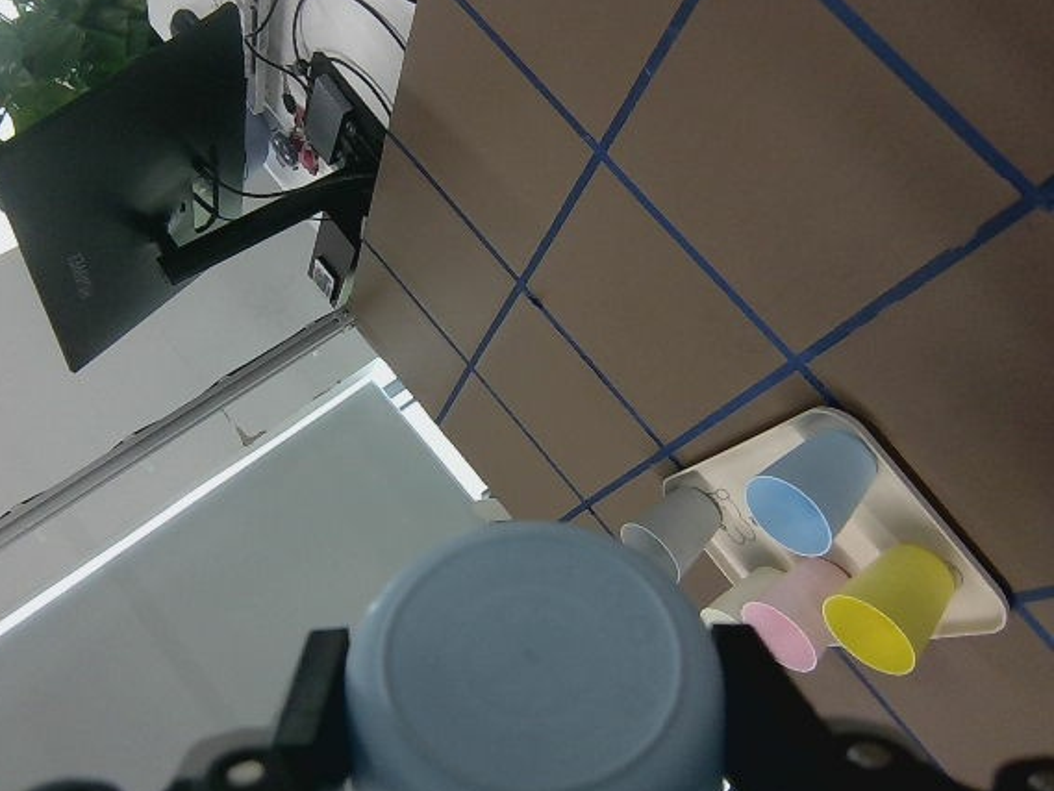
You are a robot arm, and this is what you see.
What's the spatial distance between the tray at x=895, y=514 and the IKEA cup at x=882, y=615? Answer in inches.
Close to 3.6 in.
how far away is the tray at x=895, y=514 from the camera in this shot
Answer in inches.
Roughly 27.3 in.
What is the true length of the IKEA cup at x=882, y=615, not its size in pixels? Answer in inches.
around 4.0 in
